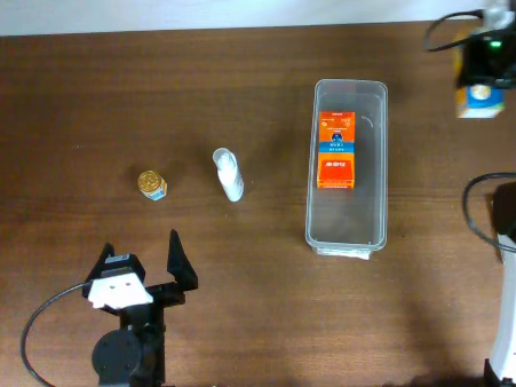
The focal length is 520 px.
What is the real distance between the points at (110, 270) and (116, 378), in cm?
21.5
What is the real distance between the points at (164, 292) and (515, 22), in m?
0.56
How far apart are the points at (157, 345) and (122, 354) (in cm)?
8.7
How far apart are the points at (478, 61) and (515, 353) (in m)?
0.40
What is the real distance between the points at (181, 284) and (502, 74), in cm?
54.8
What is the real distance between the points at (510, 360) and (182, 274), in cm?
44.9
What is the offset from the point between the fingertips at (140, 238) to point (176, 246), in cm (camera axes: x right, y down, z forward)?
5.6, 1.1, -0.9
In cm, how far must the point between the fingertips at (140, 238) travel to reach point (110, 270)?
6.3
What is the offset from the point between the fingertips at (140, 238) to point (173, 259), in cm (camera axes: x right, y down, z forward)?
6.3, 2.2, -5.4
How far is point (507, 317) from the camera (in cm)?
68.3
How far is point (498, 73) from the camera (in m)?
0.75
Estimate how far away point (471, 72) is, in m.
0.75
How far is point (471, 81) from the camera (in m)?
0.78
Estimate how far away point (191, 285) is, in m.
0.75
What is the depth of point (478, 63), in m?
0.75
